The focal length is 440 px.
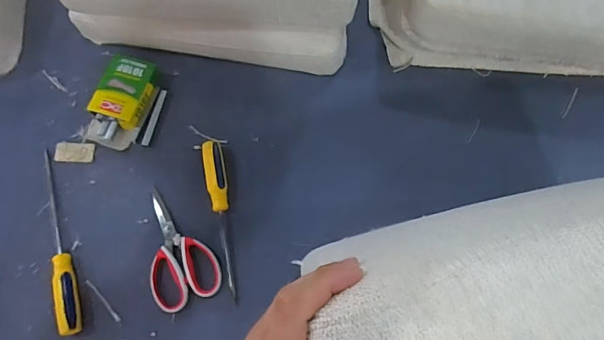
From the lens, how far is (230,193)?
0.70 meters

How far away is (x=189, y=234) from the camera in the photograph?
0.67m

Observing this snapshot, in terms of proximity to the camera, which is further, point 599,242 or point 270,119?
point 270,119

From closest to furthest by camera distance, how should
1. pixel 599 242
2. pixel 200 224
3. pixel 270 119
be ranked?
1. pixel 599 242
2. pixel 200 224
3. pixel 270 119

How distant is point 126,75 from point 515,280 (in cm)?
66.4

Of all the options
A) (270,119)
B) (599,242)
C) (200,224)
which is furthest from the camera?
(270,119)

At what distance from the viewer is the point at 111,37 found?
2.567 ft

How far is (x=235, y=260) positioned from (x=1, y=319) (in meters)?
0.35

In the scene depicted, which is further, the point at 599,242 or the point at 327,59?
the point at 327,59

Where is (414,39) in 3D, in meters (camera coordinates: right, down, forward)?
(0.183, -0.212, 0.717)

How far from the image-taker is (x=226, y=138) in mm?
736

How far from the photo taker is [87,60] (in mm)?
802

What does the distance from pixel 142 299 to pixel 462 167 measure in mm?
536

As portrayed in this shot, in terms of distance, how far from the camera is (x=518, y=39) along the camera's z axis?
2.180 feet

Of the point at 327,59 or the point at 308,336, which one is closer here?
the point at 308,336

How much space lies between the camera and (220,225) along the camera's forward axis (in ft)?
2.23

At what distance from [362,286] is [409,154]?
20.27 inches

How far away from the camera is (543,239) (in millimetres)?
232

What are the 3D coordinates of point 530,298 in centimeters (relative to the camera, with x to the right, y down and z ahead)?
(11.5, 6.5, 22.3)

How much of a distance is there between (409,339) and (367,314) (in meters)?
0.02

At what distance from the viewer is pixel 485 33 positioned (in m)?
0.66

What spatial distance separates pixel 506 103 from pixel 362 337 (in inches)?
25.17

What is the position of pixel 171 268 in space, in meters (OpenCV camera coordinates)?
(-0.193, 0.146, 0.653)
